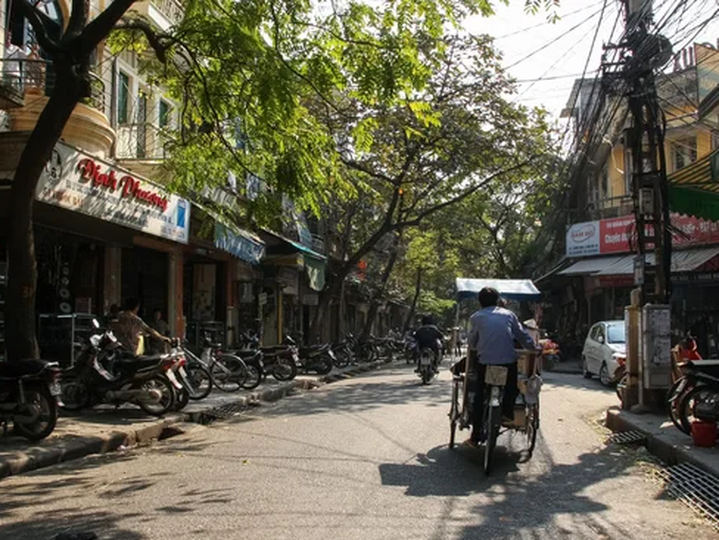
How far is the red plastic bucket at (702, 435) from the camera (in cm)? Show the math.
Edge pixels: (704, 420), (704, 447)
Actual size ~ 27.8 cm
Size in the image = 447 - 420 = 27 px
Focal length ~ 690 px
Distance from the camera = focal length * actual size / size in the image = 690 * 27.8 / 27 = 710.4 cm
